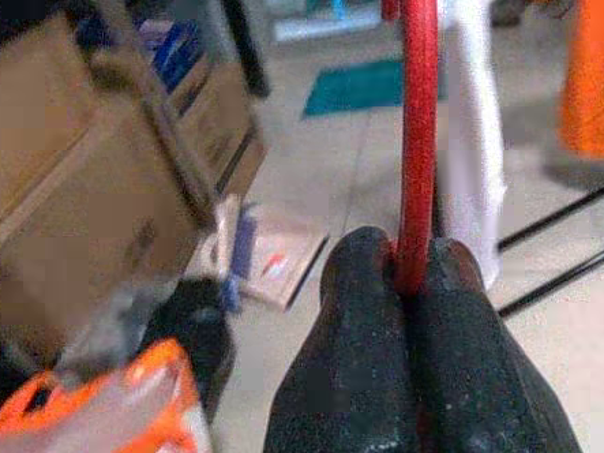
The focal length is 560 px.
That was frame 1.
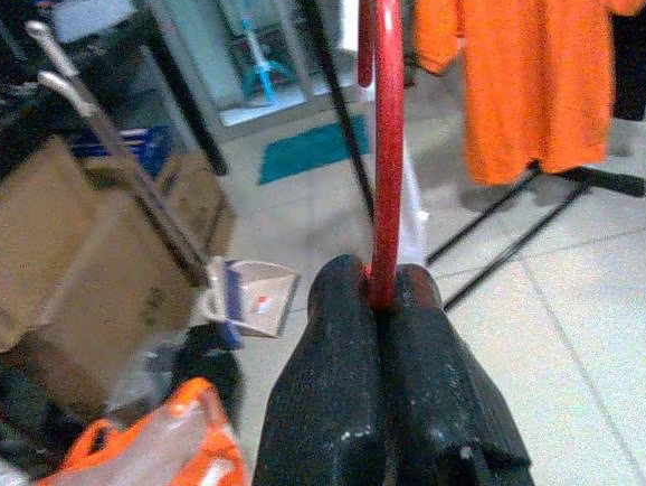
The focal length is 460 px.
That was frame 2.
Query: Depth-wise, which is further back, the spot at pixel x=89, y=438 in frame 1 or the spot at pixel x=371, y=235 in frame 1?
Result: the spot at pixel x=89, y=438 in frame 1
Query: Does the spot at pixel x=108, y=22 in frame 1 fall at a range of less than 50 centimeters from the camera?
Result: no
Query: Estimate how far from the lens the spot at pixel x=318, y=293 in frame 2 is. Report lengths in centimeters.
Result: roughly 8 centimeters
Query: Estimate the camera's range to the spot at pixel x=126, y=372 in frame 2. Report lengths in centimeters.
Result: roughly 97 centimeters
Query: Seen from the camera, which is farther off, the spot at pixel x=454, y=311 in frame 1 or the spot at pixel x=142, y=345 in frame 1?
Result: the spot at pixel x=142, y=345 in frame 1
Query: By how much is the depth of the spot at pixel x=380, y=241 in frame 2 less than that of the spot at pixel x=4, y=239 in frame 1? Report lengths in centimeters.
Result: 79 centimeters
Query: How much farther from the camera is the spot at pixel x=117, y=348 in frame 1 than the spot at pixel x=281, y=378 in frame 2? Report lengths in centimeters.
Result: 89 centimeters
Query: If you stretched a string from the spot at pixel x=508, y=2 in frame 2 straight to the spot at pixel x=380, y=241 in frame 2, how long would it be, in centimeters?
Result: roughly 99 centimeters
